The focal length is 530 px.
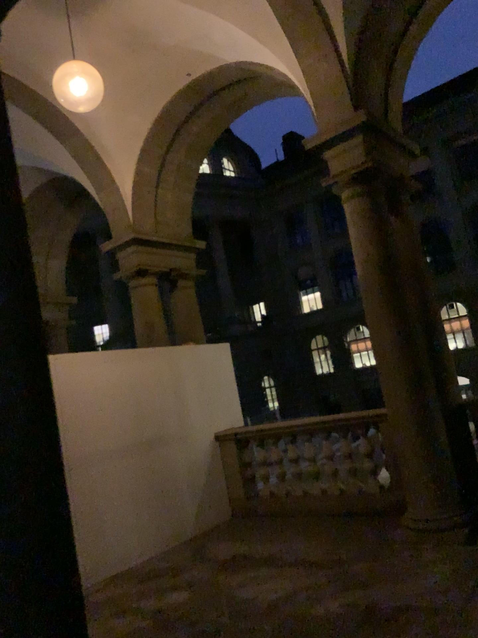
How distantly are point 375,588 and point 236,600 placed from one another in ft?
3.15

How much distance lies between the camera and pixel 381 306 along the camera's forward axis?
14.7ft

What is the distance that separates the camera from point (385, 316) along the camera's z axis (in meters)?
4.47

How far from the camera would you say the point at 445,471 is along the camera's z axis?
13.9 ft

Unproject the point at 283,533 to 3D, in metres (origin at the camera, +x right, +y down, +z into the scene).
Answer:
(0.43, 2.07, 4.99)

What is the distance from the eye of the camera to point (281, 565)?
4.20m

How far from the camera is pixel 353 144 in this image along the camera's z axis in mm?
4621

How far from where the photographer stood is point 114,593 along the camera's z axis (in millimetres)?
4266

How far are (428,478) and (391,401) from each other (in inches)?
26.1

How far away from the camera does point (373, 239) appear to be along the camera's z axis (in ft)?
15.1

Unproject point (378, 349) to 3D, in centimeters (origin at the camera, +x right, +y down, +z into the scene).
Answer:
(119, 31, 450)

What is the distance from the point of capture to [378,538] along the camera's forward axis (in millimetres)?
4328

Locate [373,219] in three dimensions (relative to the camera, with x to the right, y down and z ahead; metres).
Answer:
(1.17, -0.80, 4.61)

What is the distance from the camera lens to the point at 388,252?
4.59 m
